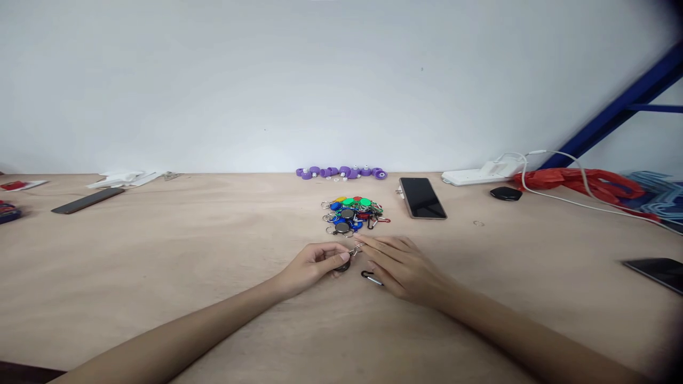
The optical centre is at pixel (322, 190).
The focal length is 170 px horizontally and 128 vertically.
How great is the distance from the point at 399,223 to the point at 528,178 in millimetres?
405

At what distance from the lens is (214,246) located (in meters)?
0.35

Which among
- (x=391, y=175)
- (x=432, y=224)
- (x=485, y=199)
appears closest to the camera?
(x=432, y=224)

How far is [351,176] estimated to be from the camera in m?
0.56

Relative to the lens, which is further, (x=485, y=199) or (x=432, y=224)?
(x=485, y=199)

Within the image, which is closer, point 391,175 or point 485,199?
point 485,199

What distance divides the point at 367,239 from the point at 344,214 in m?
0.11

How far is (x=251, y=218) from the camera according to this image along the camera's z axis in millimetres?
418

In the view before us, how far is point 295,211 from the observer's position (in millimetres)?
433

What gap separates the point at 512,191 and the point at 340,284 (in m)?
0.55

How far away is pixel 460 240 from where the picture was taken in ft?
1.09

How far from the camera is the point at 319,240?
13.81 inches

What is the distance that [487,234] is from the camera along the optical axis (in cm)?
34.6

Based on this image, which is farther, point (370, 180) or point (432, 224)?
point (370, 180)

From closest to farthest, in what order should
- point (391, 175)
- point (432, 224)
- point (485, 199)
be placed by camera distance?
point (432, 224) < point (485, 199) < point (391, 175)

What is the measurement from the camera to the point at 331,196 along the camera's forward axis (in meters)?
0.49

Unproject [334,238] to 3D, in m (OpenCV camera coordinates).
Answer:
(0.025, 0.136, 0.354)

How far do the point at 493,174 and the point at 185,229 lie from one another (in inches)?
35.05

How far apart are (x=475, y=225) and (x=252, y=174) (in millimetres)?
724

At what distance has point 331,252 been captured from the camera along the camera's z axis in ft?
0.93

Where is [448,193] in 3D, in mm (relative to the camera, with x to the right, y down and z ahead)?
(358, 12, 470)

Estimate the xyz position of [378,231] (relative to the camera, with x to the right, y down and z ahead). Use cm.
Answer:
(12.2, 11.8, 36.2)

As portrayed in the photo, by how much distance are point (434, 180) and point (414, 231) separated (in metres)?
0.31
